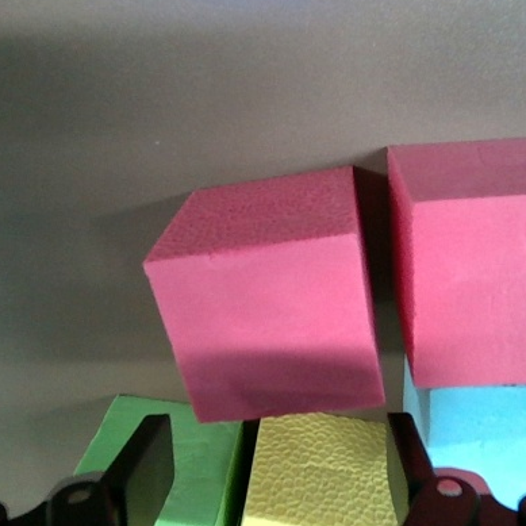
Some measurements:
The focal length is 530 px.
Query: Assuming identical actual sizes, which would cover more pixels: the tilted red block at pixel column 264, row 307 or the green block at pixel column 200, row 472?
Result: the tilted red block
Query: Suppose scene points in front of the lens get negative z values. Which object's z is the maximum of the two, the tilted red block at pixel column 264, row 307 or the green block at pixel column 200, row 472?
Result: the tilted red block
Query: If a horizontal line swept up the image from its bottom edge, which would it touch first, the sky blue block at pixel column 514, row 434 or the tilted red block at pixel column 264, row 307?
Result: the sky blue block
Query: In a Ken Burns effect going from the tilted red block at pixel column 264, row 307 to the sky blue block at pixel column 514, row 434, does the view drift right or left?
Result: right
